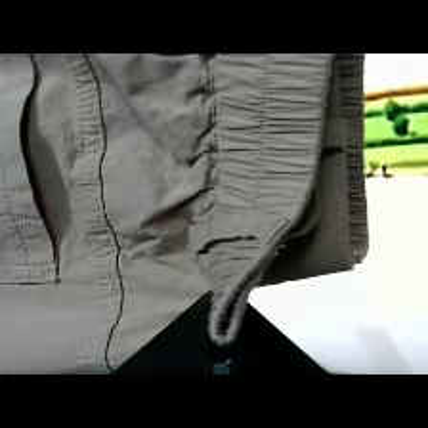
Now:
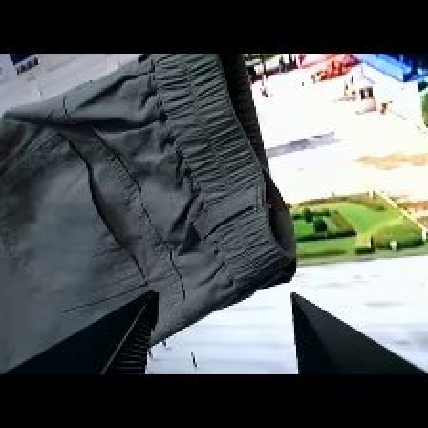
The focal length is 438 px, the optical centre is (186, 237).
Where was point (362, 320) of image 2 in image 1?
out of view
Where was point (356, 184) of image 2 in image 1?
out of view
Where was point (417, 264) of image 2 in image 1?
out of view
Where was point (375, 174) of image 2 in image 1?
out of view
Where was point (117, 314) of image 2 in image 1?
on the gripper
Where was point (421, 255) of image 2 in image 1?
out of view
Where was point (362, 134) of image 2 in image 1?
out of view
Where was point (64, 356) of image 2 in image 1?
on the gripper
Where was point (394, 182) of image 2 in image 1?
out of view
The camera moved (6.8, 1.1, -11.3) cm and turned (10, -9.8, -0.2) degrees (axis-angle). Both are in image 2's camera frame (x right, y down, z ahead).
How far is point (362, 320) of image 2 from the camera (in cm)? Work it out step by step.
Match in image 1: out of view, so can't triangulate
Depth by eye ≈ 27.3 cm
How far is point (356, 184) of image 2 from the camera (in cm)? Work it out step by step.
Match in image 1: out of view, so can't triangulate
Depth by eye ≈ 25.7 cm
